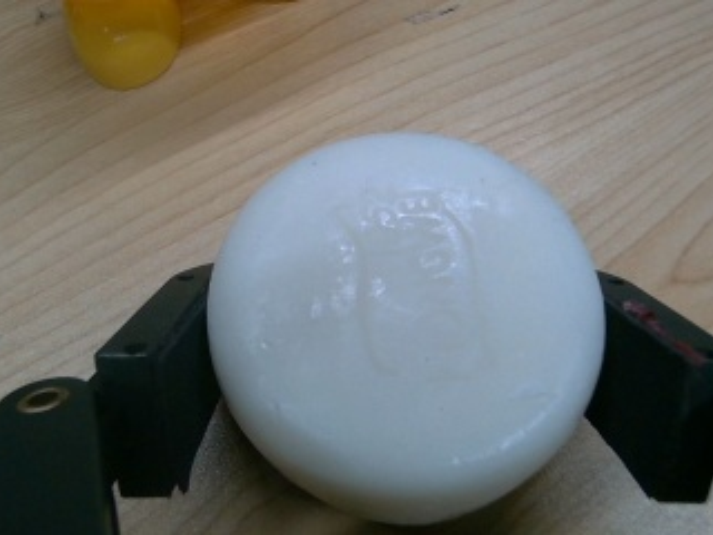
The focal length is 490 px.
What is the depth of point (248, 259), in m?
0.08
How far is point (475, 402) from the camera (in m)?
0.07
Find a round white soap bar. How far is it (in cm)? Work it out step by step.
Position in the image: (406, 313)
Endpoints: (267, 185), (544, 462)
Apparent span = √((544 - 267)² + (462 - 185)²) = 392 px
Physical span ≈ 6.0 cm
Depth = focal length × physical span / apparent span = 490 × 6.0 / 392 = 7.5 cm
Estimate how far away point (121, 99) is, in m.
0.14
